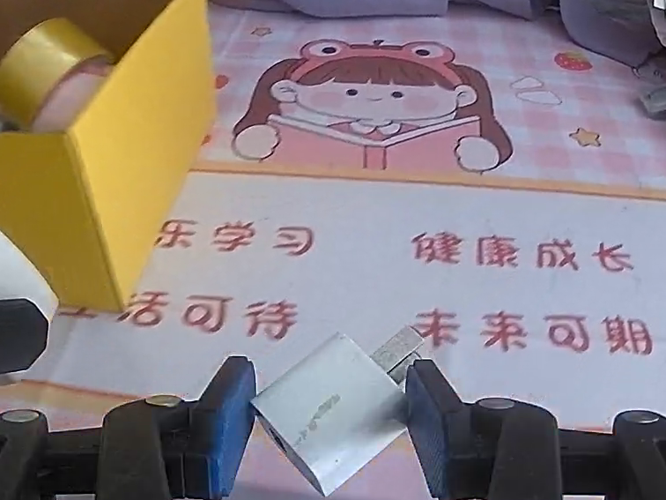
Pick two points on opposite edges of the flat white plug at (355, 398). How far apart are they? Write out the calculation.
Physical size ≈ 2.6 cm
Edge pixels: (315, 349), (391, 443)
Size in the image = sqrt((391 - 315)^2 + (443 - 349)^2) = 121 px
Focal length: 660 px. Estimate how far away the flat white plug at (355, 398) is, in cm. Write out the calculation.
Depth = focal length * physical size / size in the image = 660 * 2.6 / 121 = 14.2 cm
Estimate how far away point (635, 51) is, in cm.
60.9
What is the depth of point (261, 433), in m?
0.30
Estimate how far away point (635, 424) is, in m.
0.09
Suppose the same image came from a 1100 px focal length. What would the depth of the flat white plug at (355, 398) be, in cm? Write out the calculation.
Depth = focal length * physical size / size in the image = 1100 * 2.6 / 121 = 23.6 cm
